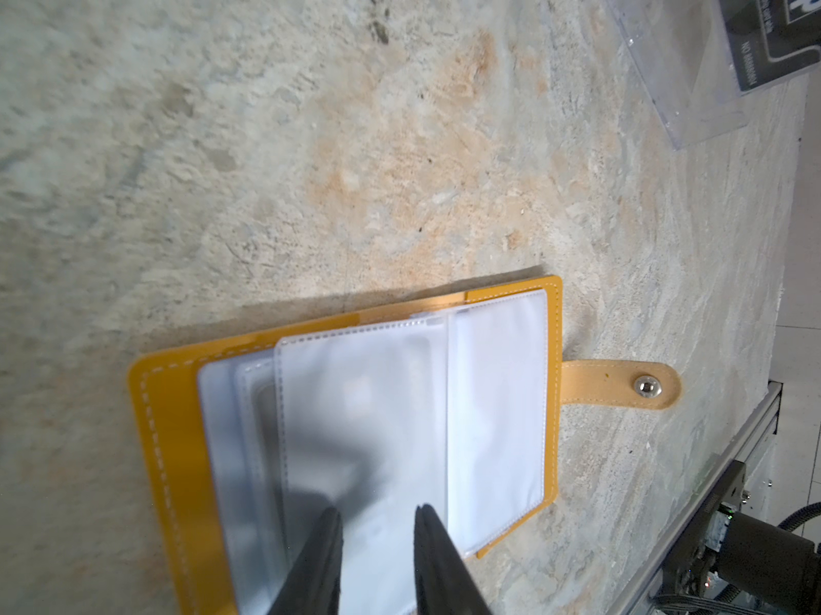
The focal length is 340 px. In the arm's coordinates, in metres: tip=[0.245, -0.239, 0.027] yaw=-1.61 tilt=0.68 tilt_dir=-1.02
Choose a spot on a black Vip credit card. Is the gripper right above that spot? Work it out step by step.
Black Vip credit card: at (782, 35)
Where the gripper would land: (359, 496)
Gap right in the picture ~ 0.227 m
Gap up in the picture ~ 0.178 m
Picture right, in the arm's axes = (cos(yaw), sin(yaw)) = (cos(-1.61), sin(-1.61)) = (-0.039, -0.999)
Picture up, in the arm's axes = (-sin(yaw), cos(yaw)) = (0.999, -0.039)
Move = gap right * picture right + gap up * picture up = 0.227 * (-0.039, -0.999) + 0.178 * (0.999, -0.039) = (0.169, -0.234) m
Target = tip + move = (0.245, -0.239) + (0.169, -0.234) = (0.414, -0.473) m
Distance to move = sqrt(0.169**2 + (-0.234)**2) = 0.289 m
Lined up (within 0.02 m)? 0.289 >= 0.02, so no
